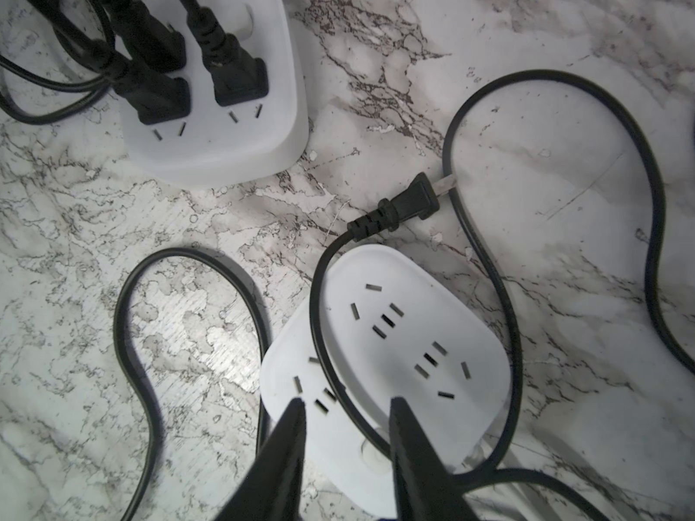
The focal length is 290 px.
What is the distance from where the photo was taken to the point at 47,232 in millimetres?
190

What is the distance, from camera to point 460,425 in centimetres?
13.3

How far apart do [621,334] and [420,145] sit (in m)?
0.14

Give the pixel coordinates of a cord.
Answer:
(313,316)

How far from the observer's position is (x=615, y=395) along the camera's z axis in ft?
0.50

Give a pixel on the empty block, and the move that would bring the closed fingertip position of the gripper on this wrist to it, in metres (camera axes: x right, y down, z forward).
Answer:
(417,316), offset (0.031, -0.024, 0.040)

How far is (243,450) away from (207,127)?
0.549ft

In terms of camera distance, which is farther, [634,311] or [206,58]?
[634,311]

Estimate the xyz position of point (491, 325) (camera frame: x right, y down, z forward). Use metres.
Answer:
(0.080, 0.033, 0.162)

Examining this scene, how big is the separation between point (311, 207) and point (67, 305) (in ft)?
0.54

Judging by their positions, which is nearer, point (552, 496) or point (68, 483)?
point (552, 496)

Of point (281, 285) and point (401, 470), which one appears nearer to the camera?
point (401, 470)

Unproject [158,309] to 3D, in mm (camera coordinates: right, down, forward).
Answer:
(-115, 28, 180)

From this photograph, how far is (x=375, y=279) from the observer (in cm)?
13.9

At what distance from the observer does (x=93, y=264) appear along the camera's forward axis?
0.18 m

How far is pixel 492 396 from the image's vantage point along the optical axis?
0.433 ft

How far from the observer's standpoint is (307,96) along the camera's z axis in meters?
0.18

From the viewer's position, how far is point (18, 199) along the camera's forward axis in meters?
0.19

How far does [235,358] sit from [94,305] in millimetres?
97
